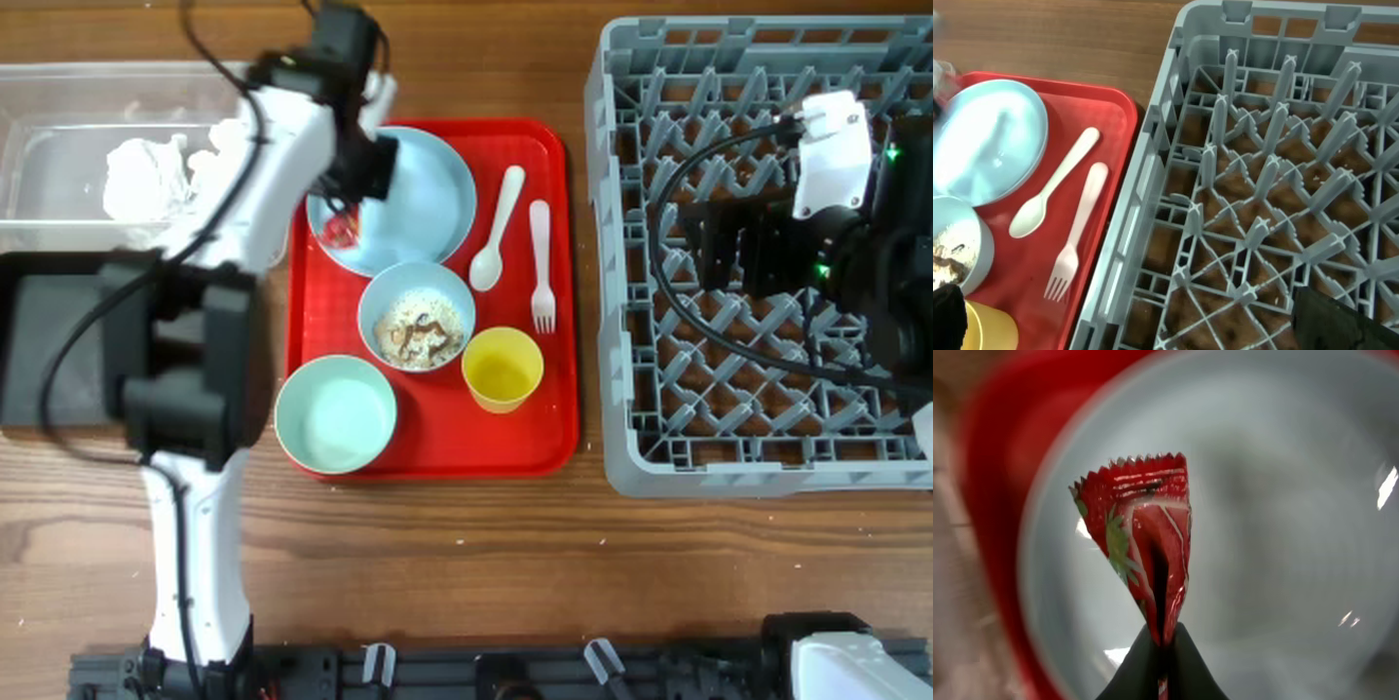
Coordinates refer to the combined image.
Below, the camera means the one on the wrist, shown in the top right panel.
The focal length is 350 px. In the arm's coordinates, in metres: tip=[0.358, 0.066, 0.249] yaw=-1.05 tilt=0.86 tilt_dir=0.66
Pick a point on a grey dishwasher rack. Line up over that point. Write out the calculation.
Grey dishwasher rack: at (1159, 215)
Going straight down, the gripper lands at: (1173, 320)
Offset right in the picture ≈ -0.010 m
Offset up in the picture ≈ 0.103 m
Picture right, in the arm's axes = (cos(yaw), sin(yaw)) = (cos(-1.05), sin(-1.05)) = (0.498, -0.867)
Picture up, in the arm's axes = (-sin(yaw), cos(yaw)) = (0.867, 0.498)
Move = offset right × picture right + offset up × picture up = -0.010 × (0.498, -0.867) + 0.103 × (0.867, 0.498) = (0.084, 0.060) m
Target = tip + move = (0.358, 0.066) + (0.084, 0.060) = (0.442, 0.126) m
Length of the move = √(0.084² + 0.060²) = 0.103 m
Lined up before the move (within 0.02 m)? 0.103 ≥ 0.02, so no
